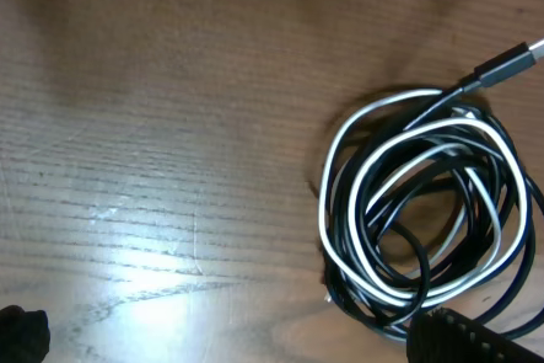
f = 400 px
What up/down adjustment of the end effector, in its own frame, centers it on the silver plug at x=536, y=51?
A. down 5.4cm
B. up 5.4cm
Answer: B. up 5.4cm
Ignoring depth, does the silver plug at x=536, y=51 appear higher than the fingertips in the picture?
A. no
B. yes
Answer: B. yes
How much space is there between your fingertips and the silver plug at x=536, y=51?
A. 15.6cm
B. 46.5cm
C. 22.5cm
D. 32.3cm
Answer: A. 15.6cm
